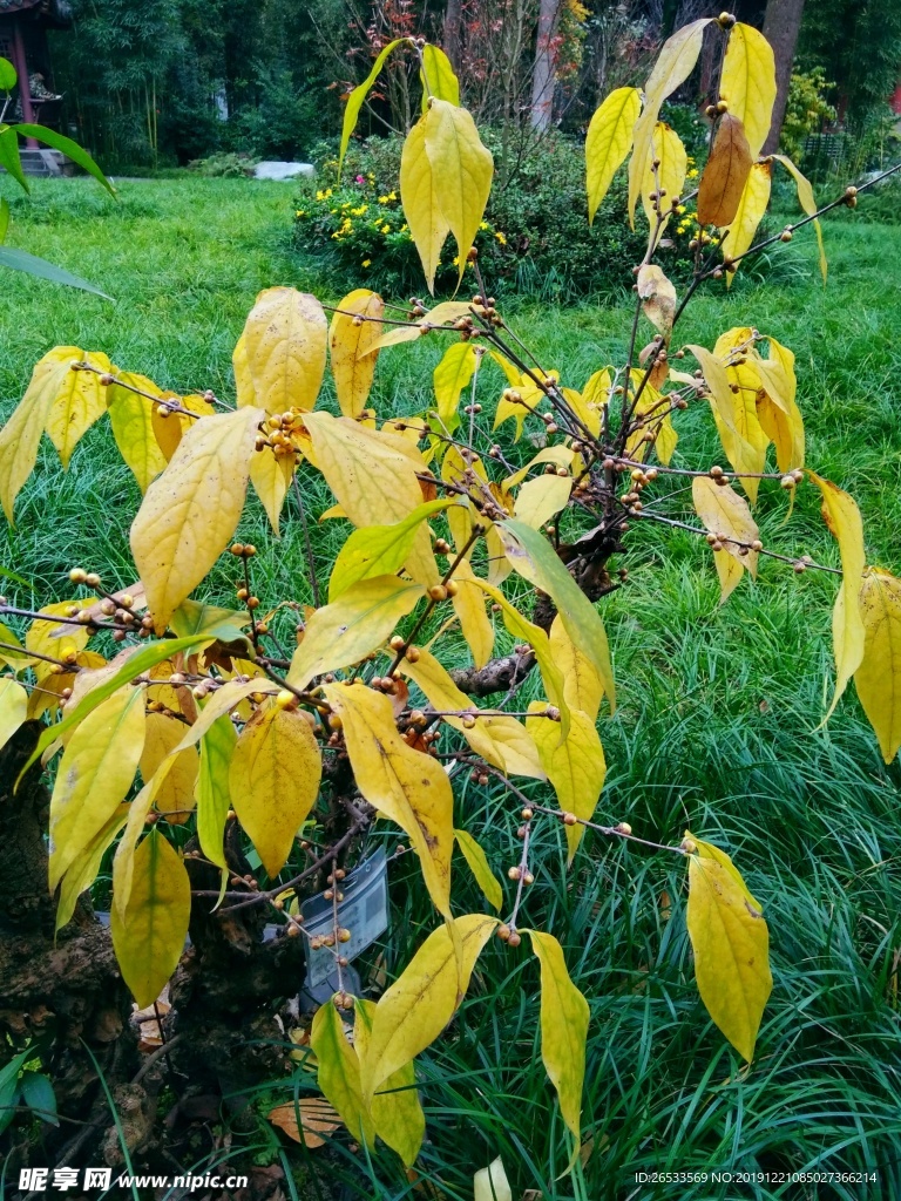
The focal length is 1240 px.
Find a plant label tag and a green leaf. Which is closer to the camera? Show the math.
Plant label tag: pixel (350, 916), depth ≈ 90.8 cm
Green leaf: pixel (562, 1031), depth ≈ 68.0 cm
Compare the depths: 68.0 < 90.8
Answer: green leaf
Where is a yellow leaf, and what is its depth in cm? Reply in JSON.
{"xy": [851, 582], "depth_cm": 65.3}
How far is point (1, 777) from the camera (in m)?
0.79
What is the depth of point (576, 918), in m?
1.11
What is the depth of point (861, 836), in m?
1.21
